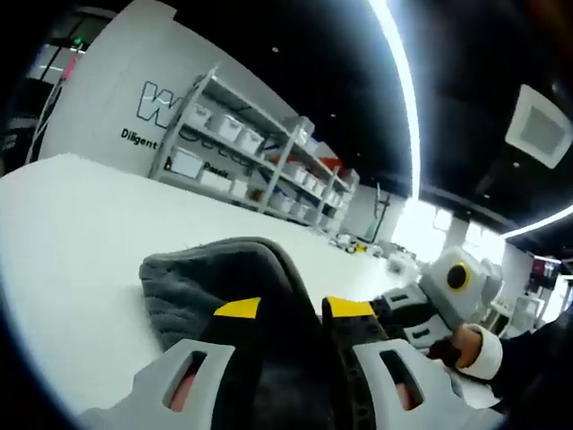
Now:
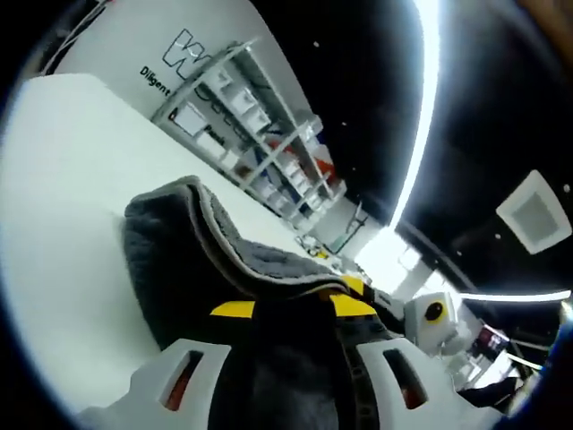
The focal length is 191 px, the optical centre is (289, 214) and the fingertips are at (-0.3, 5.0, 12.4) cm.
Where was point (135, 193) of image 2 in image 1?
[148, 254]
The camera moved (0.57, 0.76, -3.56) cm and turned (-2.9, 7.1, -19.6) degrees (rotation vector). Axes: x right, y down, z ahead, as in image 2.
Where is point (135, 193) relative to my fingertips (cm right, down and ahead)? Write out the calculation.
Match in image 1: (148, 254)
Lens distortion: too large to triangulate
Depth by eye: about 20.0 cm
Right of the camera: about -21.5 cm
Down from the camera: about -2.9 cm
From the fingertips = (right, down, depth) - fingertips = (-21.5, -2.9, 20.0) - (-0.3, 5.0, 12.4) = (-21.2, -7.9, 7.6) cm
Would the fingertips close on that exact spot? no
